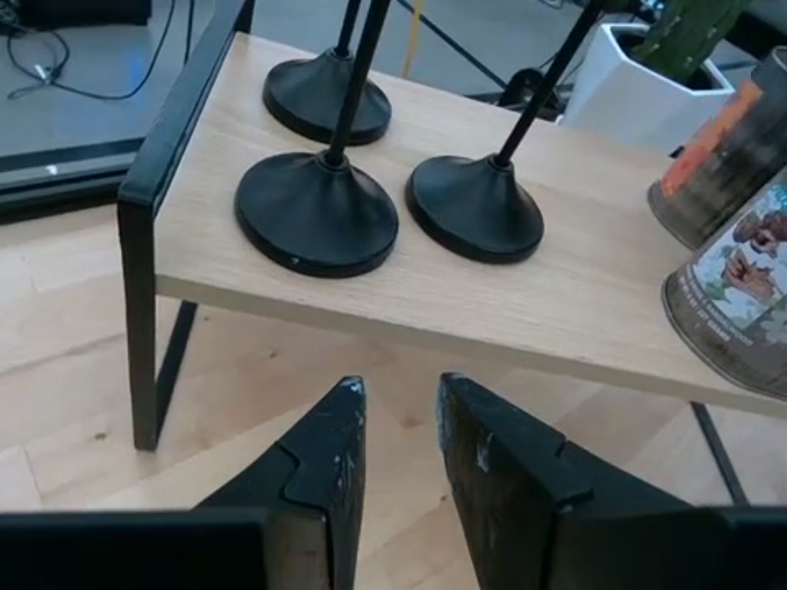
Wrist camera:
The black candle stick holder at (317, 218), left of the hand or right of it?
left

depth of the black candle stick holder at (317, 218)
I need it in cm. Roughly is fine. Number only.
20

